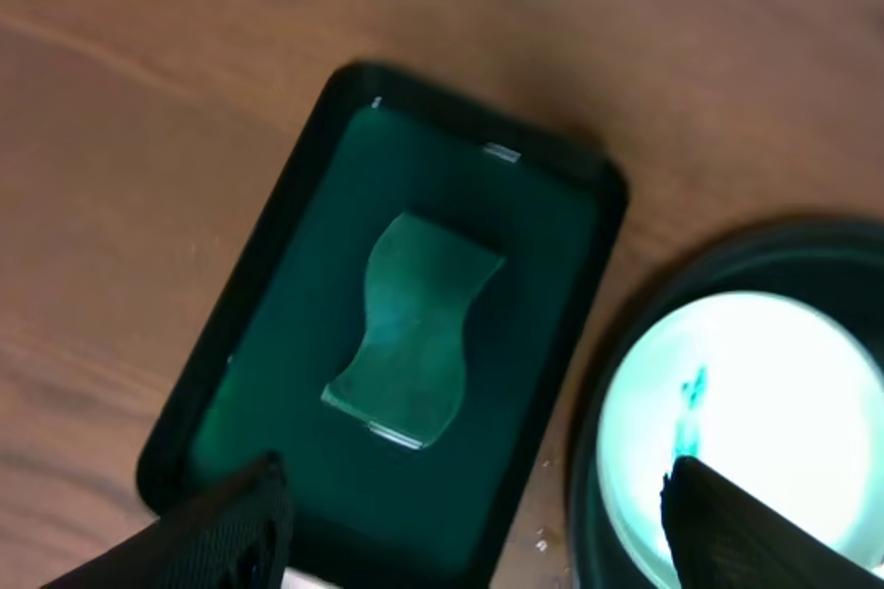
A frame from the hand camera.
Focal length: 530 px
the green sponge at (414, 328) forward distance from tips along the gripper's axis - 19.3 centimeters.
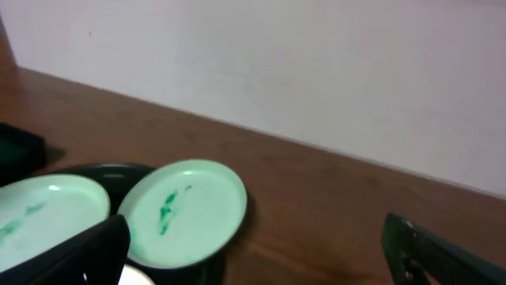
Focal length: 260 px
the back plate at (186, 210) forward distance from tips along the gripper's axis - 23.6 centimeters.
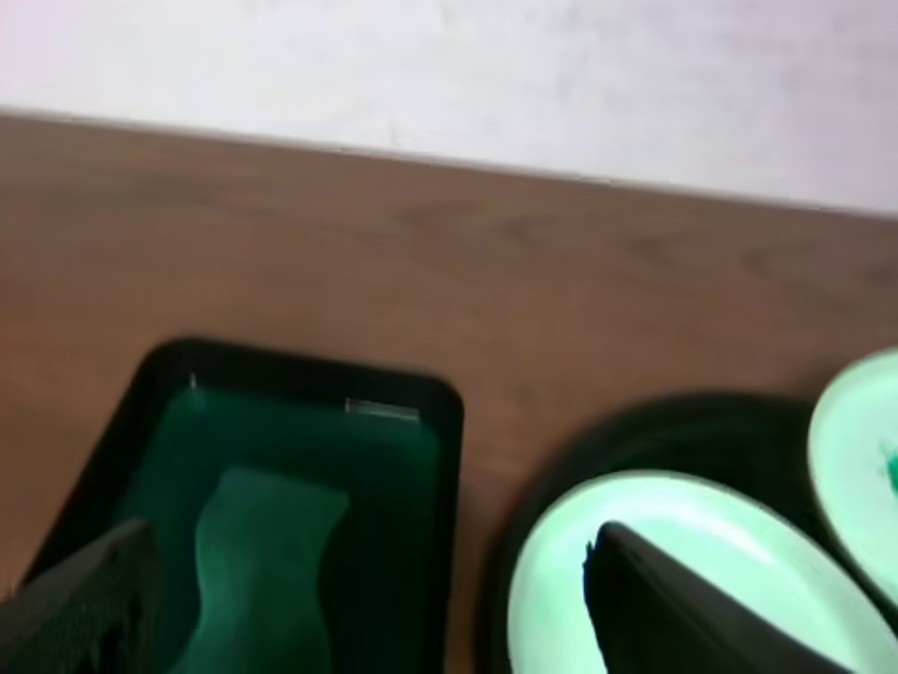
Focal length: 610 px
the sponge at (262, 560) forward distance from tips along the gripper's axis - 14.6 centimeters.
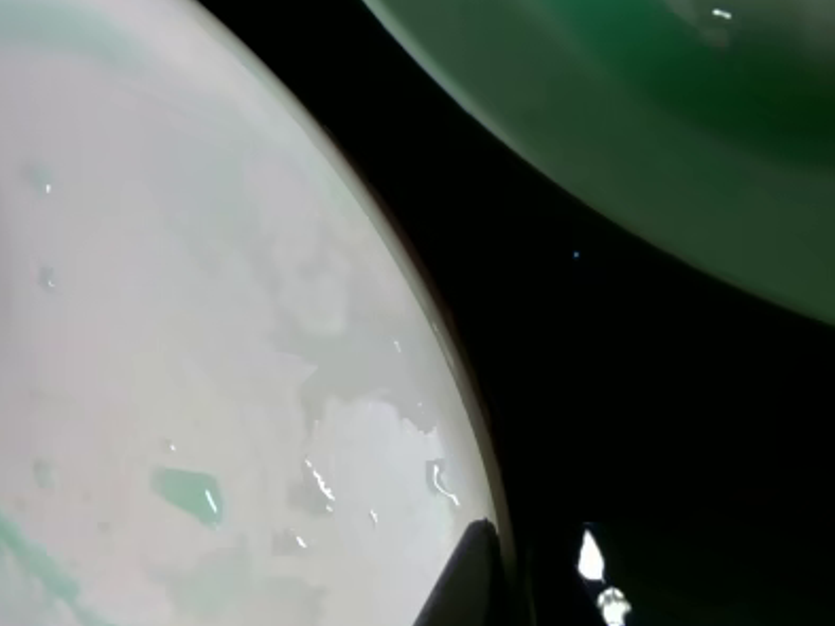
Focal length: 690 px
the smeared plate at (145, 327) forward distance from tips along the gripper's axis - 3.8 centimeters.
